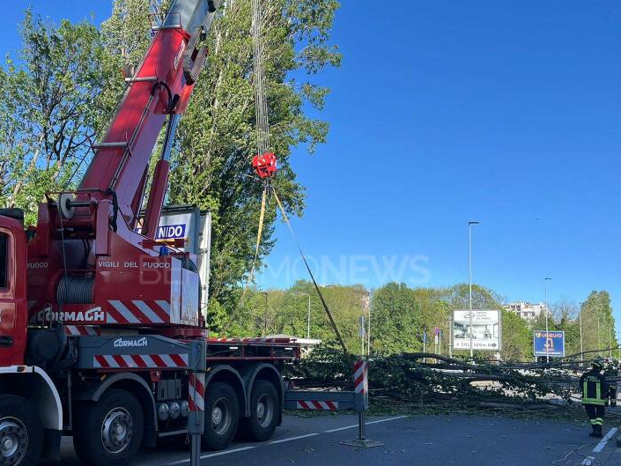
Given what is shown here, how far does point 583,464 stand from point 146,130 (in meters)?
8.34

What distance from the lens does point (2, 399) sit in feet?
23.9

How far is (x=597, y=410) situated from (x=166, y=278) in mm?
9068

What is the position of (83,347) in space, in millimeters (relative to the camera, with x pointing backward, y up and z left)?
(-8455, -1414, 2810)

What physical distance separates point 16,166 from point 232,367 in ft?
35.8

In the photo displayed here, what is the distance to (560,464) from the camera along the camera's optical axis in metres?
10.4

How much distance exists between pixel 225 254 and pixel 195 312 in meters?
15.4

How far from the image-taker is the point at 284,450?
11111 millimetres

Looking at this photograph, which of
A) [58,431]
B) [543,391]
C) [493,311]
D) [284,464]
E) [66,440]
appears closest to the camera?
[58,431]

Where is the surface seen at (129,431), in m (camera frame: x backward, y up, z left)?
(-9.05, -2.63, 2.41)

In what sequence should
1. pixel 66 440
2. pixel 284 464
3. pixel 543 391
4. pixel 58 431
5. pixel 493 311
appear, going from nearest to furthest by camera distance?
1. pixel 58 431
2. pixel 284 464
3. pixel 66 440
4. pixel 543 391
5. pixel 493 311

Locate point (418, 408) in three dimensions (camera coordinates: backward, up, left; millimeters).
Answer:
(-18510, -4682, -2885)

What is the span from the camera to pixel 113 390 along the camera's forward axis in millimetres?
8861

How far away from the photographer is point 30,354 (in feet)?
26.0

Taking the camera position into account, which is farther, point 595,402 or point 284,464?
point 595,402

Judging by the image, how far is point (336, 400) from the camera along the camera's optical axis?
12.3 meters

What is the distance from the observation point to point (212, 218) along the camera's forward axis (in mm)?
23808

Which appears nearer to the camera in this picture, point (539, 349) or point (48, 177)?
point (48, 177)

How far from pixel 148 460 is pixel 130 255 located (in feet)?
9.90

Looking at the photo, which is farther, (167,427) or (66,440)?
(66,440)

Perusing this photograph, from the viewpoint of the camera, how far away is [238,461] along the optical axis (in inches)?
391

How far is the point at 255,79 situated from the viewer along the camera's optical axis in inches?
990

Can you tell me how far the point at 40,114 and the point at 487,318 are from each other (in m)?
44.0
